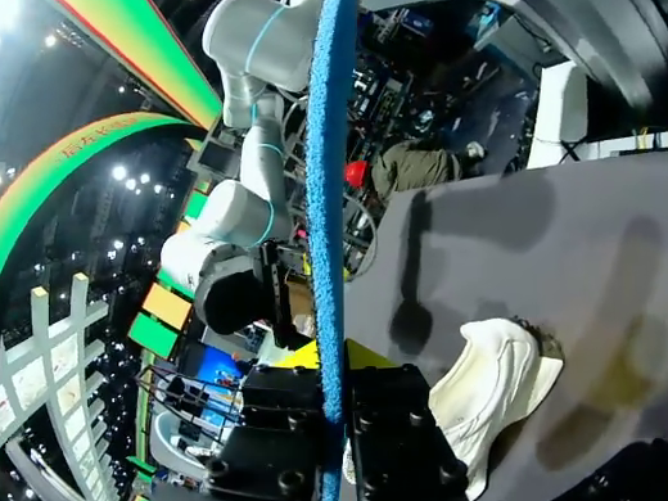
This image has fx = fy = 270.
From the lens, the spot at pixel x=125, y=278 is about 533.4 cm away.
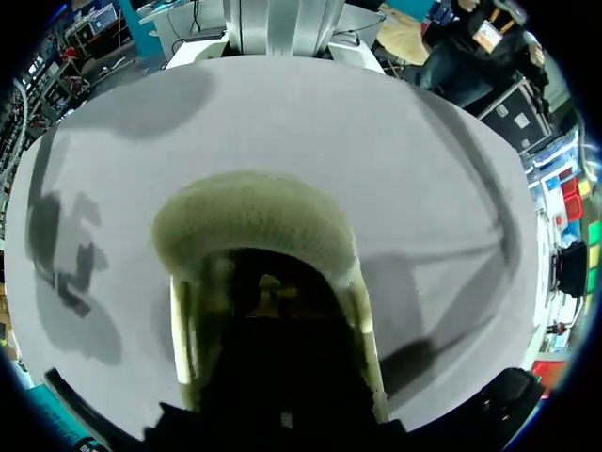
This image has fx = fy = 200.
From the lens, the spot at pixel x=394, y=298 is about 15.0 cm away.
